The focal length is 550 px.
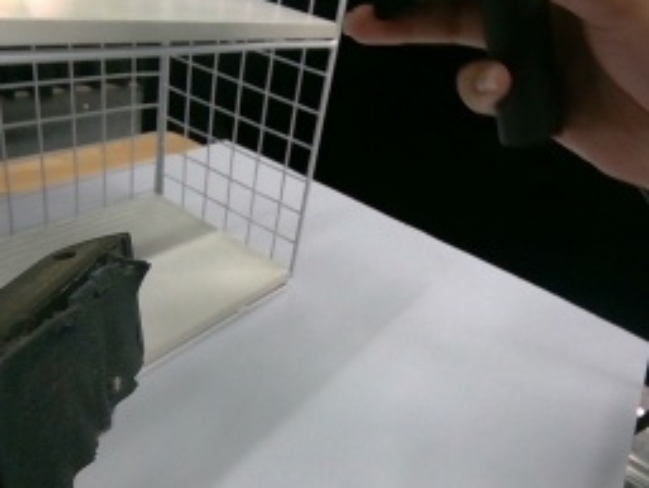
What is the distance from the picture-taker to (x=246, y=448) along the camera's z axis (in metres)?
0.299

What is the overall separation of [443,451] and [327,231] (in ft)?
0.831

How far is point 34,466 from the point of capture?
0.214 ft

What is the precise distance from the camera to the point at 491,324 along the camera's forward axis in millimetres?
446

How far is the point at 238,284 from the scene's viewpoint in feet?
1.321

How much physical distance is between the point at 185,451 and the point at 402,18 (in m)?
0.235

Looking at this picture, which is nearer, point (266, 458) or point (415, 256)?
point (266, 458)

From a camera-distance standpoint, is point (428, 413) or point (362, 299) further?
point (362, 299)

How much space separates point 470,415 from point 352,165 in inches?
25.17

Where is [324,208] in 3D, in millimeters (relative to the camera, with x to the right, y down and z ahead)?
(1, -36, 568)

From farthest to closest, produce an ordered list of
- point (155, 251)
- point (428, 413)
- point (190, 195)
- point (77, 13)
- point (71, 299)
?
point (190, 195), point (155, 251), point (428, 413), point (77, 13), point (71, 299)

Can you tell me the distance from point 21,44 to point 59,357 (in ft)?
0.551

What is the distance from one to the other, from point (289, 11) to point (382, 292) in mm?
229

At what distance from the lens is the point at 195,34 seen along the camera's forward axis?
0.843 feet

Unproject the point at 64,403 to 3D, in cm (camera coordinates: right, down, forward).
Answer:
(-3.3, 2.0, 7.1)

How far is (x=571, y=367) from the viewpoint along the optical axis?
415 millimetres

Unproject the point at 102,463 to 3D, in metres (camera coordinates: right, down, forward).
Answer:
(-0.109, 0.109, 0.275)

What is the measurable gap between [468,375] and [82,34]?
0.313 meters

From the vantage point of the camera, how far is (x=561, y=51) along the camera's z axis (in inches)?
7.57

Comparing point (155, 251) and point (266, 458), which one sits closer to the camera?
point (266, 458)

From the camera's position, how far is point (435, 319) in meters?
0.435

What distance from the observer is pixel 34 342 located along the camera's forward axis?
64 millimetres

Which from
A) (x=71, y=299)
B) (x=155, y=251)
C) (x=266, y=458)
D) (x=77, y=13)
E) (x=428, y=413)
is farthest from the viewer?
(x=155, y=251)
